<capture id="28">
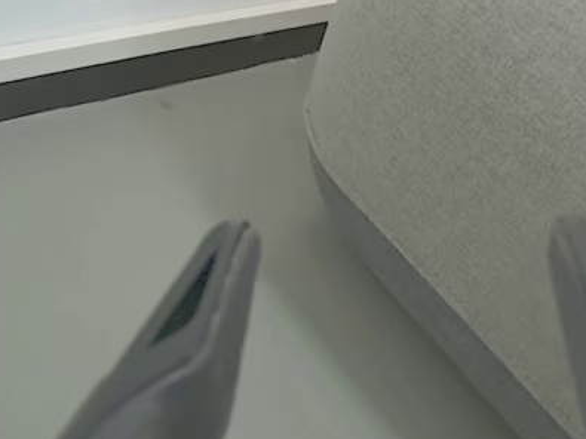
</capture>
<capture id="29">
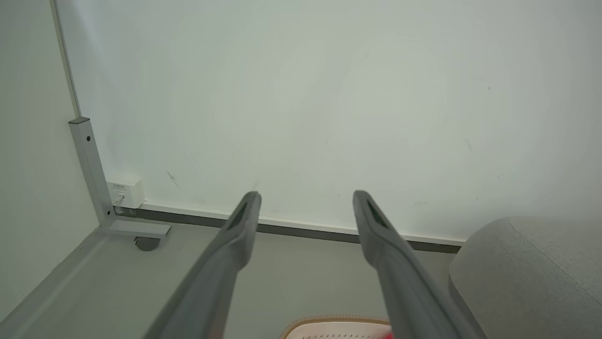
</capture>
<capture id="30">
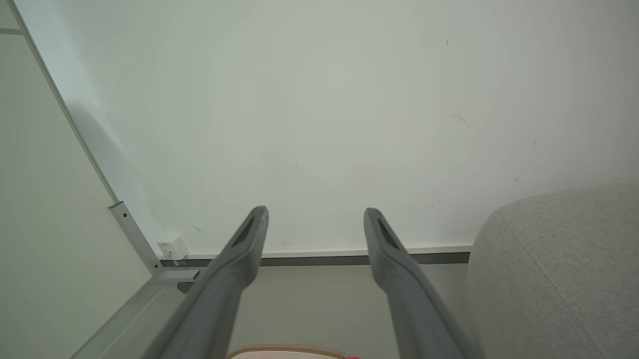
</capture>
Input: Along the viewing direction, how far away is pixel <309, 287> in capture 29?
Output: The camera is separated from pixel <309, 287> in capture 29 by 670 mm.
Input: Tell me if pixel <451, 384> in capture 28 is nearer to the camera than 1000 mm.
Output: Yes
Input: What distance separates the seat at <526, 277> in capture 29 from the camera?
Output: The seat at <526, 277> in capture 29 lies at roughly 446 mm from the camera.
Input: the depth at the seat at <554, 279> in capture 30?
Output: The camera's distance to the seat at <554, 279> in capture 30 comes out to 263 mm.
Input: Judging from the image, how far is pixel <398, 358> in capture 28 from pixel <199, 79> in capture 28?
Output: Taking depth into account, pixel <398, 358> in capture 28 and pixel <199, 79> in capture 28 are 350 mm apart.
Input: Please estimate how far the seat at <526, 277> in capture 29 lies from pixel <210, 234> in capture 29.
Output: The Euclidean distance from the seat at <526, 277> in capture 29 to pixel <210, 234> in capture 29 measures 846 mm.
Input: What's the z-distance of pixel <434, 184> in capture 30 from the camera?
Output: In camera coordinates, pixel <434, 184> in capture 30 has a depth of 641 mm.
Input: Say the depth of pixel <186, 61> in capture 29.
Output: The camera's distance to pixel <186, 61> in capture 29 comes out to 574 mm.
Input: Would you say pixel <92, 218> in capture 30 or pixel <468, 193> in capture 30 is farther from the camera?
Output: Between pixel <92, 218> in capture 30 and pixel <468, 193> in capture 30, the more distant from the lens is pixel <92, 218> in capture 30.
